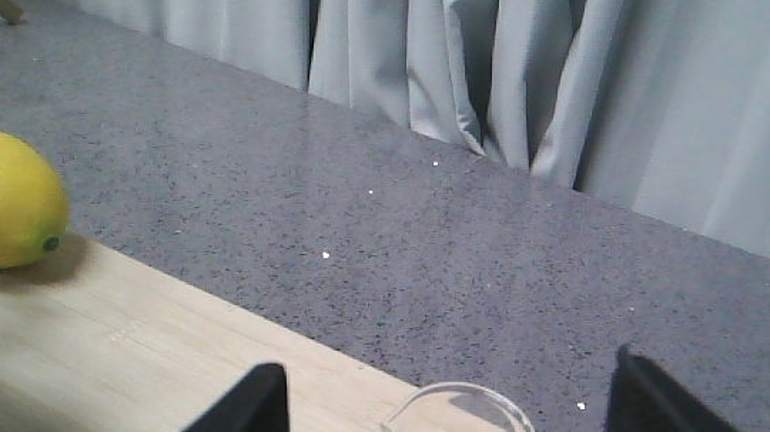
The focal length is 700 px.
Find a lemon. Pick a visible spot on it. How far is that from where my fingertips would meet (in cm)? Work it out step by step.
Where the fingertips would meet: at (462, 408), depth ≈ 11.7 cm
Lemon: at (33, 208), depth ≈ 33.3 cm
Forward = object depth - fingertip depth = 33.3 - 11.7 = 21.6 cm
Right of the fingertips ≈ -20.1 cm
Down from the fingertips ≈ -3.6 cm
Distance = sqrt(forward^2 + right^2 + down^2) = sqrt(21.6^2 + (-20.1)^2 + (-3.6)^2) = 29.7 cm
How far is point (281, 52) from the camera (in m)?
0.697
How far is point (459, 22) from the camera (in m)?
0.573
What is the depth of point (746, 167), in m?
0.538
